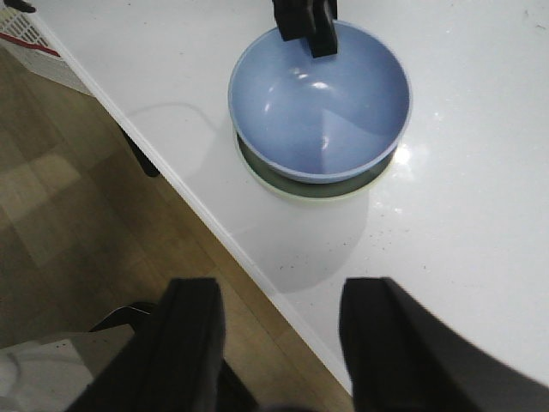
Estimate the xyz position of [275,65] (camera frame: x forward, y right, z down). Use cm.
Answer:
(35.0, 0.3, -10.8)

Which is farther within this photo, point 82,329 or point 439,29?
point 82,329

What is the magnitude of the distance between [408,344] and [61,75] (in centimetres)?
153.6

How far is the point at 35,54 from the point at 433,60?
4.240 feet

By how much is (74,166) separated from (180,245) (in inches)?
17.44

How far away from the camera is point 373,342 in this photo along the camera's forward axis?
0.09 meters

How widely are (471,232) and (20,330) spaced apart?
1178 mm

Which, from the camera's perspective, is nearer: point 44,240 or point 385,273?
point 385,273

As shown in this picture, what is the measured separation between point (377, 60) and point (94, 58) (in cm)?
29.9

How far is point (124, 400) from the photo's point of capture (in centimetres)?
7.1

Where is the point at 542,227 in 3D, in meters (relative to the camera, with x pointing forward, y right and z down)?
(0.358, 0.227, 0.027)

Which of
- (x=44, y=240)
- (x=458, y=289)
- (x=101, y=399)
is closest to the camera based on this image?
(x=101, y=399)

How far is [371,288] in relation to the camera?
103 mm

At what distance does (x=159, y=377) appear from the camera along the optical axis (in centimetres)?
7.6

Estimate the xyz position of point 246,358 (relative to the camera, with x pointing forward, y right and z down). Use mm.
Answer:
(1071, -63, 409)

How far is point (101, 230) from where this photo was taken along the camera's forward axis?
1.23 meters

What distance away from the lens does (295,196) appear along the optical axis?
31.8cm

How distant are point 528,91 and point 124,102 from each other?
40.0 centimetres

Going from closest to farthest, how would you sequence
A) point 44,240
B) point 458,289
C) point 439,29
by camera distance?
point 458,289 → point 439,29 → point 44,240

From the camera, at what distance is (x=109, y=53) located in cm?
45.6

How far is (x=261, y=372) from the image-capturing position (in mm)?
1056

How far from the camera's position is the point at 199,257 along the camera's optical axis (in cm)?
118.7
